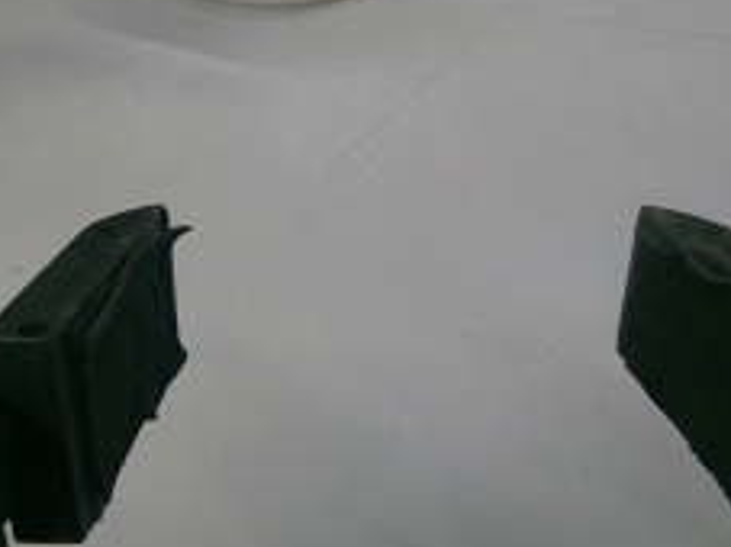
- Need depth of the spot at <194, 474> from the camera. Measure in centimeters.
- approx. 16.3 cm
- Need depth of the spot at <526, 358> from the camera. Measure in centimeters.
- approx. 17.4 cm
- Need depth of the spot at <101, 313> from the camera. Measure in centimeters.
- approx. 7.6 cm
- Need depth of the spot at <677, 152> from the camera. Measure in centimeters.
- approx. 22.0 cm
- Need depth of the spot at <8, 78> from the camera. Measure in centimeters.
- approx. 32.7 cm
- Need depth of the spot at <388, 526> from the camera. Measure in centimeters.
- approx. 14.9 cm
